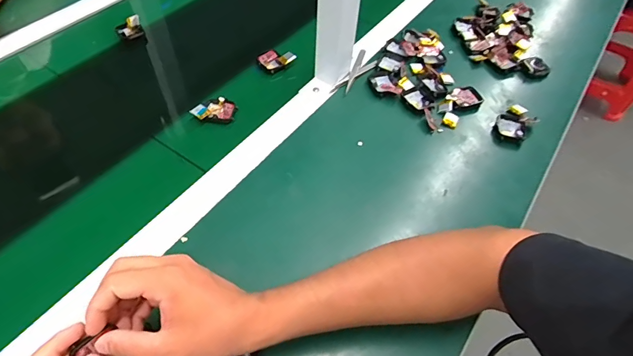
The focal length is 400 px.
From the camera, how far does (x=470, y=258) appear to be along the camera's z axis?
33.9cm

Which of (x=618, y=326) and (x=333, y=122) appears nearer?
(x=618, y=326)

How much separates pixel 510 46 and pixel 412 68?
16.5cm

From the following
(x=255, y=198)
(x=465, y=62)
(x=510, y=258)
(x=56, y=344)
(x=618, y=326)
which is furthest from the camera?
(x=465, y=62)

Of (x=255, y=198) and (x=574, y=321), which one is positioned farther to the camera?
(x=255, y=198)

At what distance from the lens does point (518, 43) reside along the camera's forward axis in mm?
627

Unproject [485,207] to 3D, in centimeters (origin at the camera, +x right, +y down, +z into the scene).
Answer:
(19.9, 3.4, 46.7)

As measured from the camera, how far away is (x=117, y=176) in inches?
17.93

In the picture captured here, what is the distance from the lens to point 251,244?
0.434 m

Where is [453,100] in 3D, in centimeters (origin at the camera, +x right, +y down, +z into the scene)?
(19.1, -10.9, 55.5)

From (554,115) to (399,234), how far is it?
33.8 centimetres

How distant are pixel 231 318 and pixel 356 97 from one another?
35.9 centimetres

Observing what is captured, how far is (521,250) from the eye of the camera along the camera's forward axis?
1.103ft

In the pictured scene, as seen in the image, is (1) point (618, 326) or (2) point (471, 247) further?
(2) point (471, 247)

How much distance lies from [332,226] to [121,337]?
23.6 centimetres

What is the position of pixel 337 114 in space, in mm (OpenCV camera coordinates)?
(28, -87, 538)

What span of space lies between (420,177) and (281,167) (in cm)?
17.5

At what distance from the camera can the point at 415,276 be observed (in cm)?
34.0

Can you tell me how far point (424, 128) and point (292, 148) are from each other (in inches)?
7.21

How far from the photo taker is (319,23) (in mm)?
519

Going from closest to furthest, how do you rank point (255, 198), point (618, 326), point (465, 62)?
point (618, 326) → point (255, 198) → point (465, 62)

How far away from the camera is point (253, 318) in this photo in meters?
0.309

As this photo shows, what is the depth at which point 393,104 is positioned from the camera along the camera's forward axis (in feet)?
1.827
